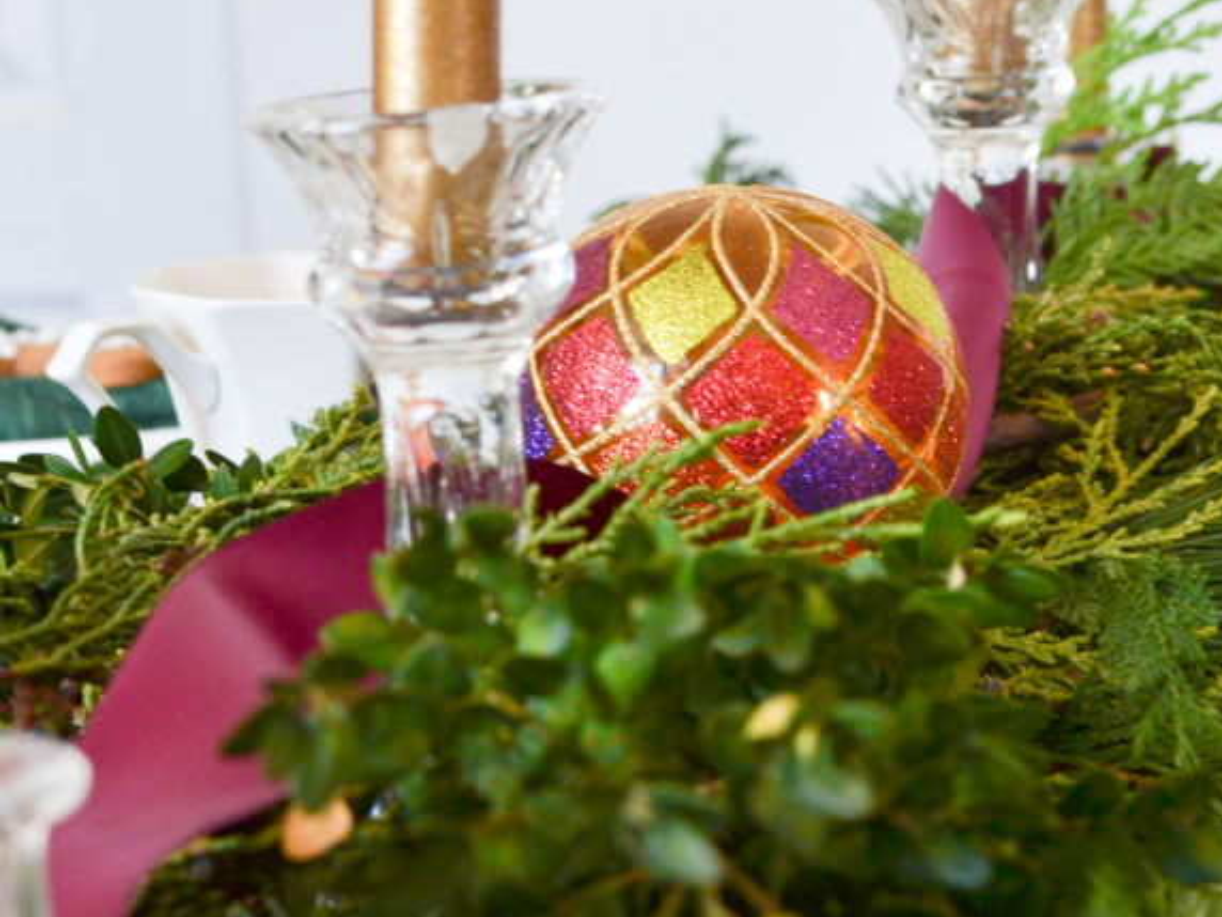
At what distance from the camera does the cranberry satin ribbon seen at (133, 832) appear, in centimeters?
60 cm
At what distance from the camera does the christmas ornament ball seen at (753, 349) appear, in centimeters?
76 cm
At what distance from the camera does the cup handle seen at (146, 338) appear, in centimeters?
96 cm
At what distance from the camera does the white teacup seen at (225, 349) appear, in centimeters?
96 cm
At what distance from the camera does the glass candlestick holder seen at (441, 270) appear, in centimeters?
63 cm
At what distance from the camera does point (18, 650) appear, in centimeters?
68 cm
